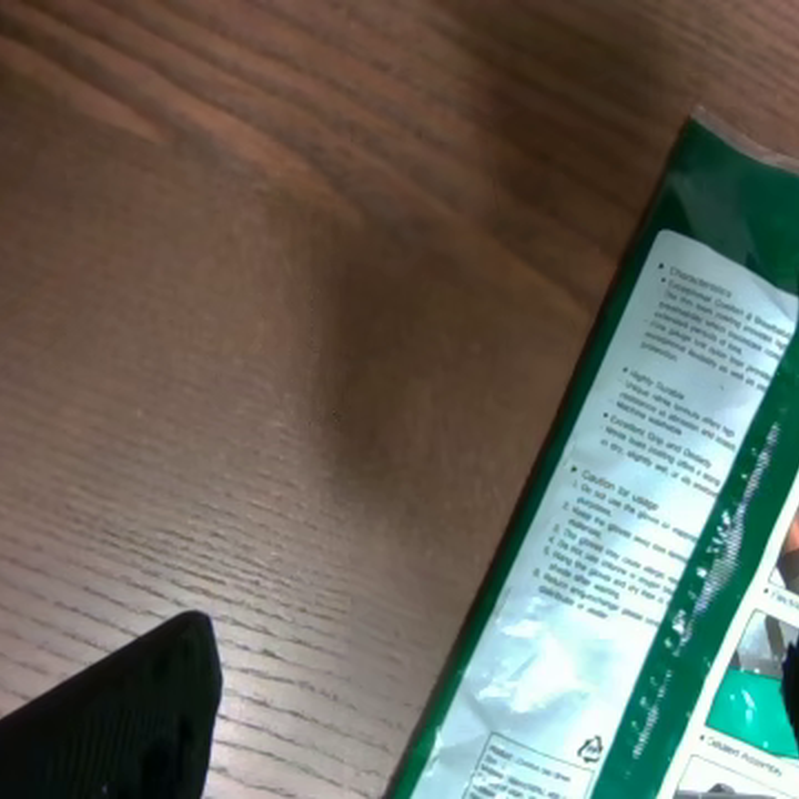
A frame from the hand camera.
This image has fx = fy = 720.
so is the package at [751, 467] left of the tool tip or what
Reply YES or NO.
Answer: NO
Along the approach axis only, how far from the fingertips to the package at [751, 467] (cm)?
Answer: 12.1
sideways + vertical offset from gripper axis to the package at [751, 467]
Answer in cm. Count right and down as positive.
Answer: 7.9, 4.5
